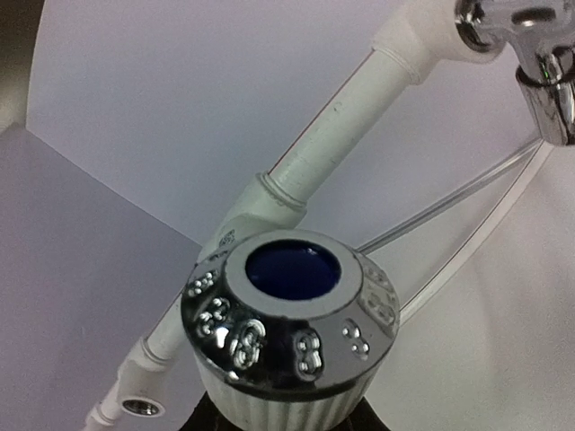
### What left/right and up/down correction puts the shiny silver faucet dead ahead of the jaws?
Correction is 0.074 meters right and 0.116 meters up.

### Distance the end effector must still advance to draw level with the shiny silver faucet?
0.039 meters more.

